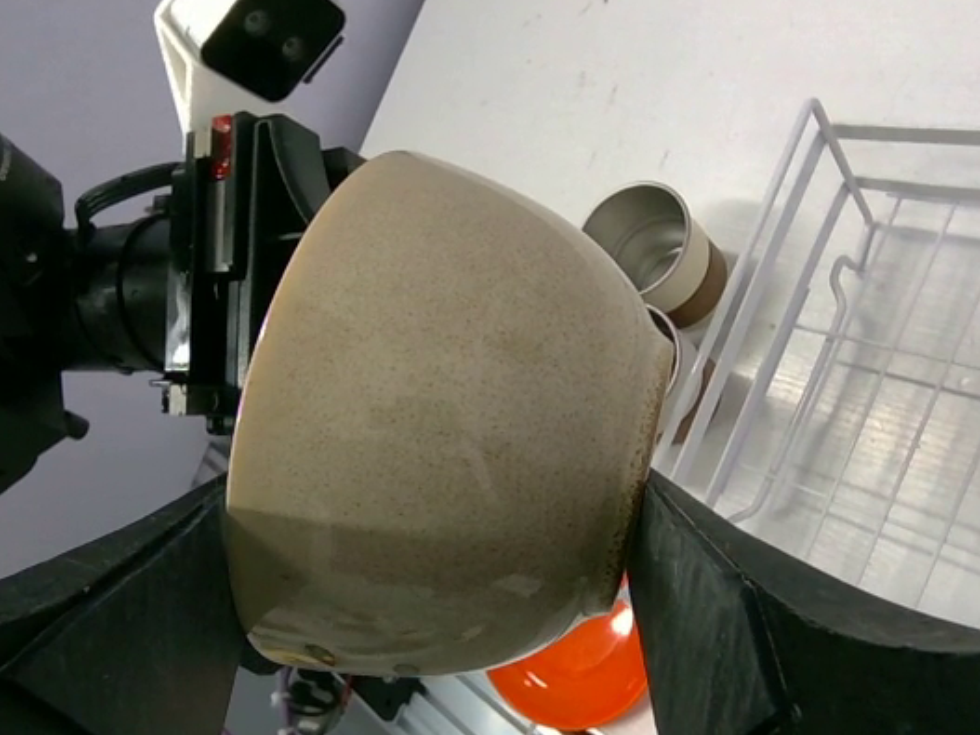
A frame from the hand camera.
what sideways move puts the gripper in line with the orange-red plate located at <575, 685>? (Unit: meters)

It comes to 0.075 m right.

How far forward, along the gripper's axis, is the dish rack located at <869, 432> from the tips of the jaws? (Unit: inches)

6.6 in more.

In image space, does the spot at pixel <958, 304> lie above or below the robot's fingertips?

In the image, the spot at pixel <958, 304> is above the robot's fingertips.

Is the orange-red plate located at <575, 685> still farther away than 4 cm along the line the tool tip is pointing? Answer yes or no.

Yes

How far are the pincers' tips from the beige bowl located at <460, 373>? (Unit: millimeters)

The gap is 43 mm.

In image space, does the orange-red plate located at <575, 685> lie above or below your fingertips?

The orange-red plate located at <575, 685> appears below the fingertips in the picture.

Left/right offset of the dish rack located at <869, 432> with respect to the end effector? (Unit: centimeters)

23.2 cm right to line up with the dish rack located at <869, 432>.

